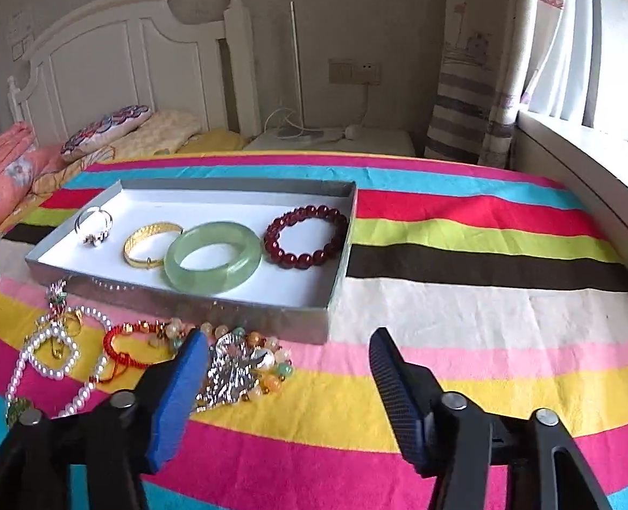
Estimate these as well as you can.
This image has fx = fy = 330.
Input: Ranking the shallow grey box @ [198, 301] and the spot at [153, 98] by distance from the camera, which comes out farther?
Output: The spot at [153, 98] is the more distant one.
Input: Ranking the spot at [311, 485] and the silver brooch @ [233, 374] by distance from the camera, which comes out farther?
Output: The silver brooch @ [233, 374] is the more distant one.
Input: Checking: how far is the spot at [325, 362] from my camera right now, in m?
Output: I'd say 0.186 m.
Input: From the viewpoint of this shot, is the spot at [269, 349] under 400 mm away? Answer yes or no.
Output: yes
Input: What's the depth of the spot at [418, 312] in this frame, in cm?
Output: Close to 21.6 cm.
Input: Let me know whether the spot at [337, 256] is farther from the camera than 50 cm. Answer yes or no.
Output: no
